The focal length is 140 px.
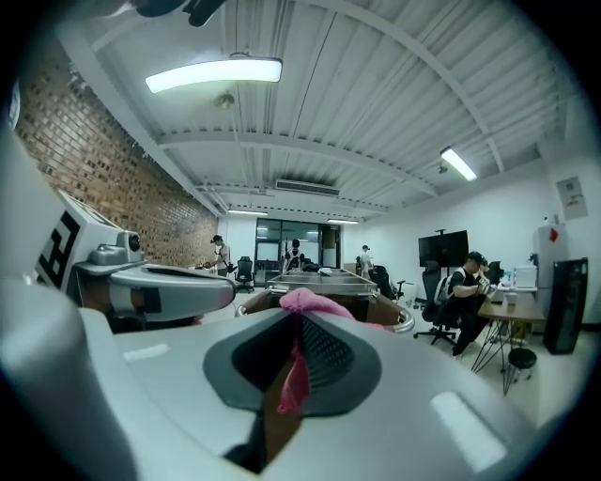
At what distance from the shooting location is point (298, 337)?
0.10 meters
